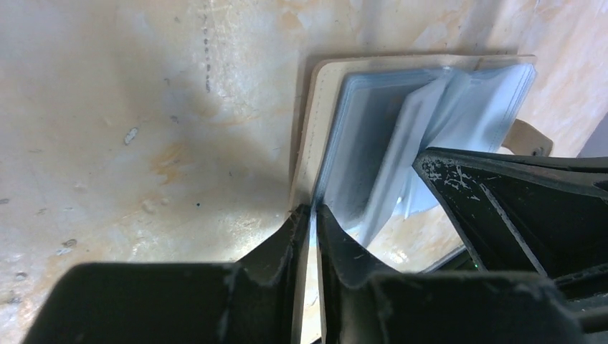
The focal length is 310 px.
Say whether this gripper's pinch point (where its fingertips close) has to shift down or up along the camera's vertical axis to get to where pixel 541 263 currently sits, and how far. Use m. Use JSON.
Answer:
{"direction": "down", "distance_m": 0.020}

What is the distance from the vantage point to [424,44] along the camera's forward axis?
5.25 inches

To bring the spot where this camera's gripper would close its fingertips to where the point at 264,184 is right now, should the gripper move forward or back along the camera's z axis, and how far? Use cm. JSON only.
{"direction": "back", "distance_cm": 2.1}

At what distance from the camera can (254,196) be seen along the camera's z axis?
0.423ft

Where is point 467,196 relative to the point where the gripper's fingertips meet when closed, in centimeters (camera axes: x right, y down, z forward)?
(8.0, -0.7, 0.7)

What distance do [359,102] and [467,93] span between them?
0.07 m

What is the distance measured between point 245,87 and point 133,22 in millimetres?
35

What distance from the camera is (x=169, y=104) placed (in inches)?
3.54

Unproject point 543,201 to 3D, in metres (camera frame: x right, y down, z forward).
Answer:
(0.100, 0.012, 0.131)

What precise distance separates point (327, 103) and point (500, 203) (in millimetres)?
96

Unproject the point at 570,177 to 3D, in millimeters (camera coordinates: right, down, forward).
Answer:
(108, 2, 126)

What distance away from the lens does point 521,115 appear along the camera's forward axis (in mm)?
233

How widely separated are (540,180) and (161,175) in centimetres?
15.0

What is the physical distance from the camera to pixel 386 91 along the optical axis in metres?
0.13

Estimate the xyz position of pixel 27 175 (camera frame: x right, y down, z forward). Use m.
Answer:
(-0.074, 0.001, 0.080)

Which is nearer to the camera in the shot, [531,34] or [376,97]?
[376,97]

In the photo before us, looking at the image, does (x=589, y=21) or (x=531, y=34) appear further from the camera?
(x=589, y=21)

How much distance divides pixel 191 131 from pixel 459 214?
0.14 metres

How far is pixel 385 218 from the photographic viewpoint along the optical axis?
0.19m

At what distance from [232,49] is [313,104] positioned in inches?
1.43

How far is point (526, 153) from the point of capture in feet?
0.64

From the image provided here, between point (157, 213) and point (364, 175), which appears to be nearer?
point (157, 213)

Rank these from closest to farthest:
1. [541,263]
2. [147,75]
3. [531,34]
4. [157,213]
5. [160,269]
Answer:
1. [160,269]
2. [147,75]
3. [157,213]
4. [541,263]
5. [531,34]

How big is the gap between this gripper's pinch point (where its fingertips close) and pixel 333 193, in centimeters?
1.4

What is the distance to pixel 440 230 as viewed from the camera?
0.28m

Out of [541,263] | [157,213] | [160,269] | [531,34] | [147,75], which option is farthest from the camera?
[531,34]

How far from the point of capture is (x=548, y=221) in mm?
131
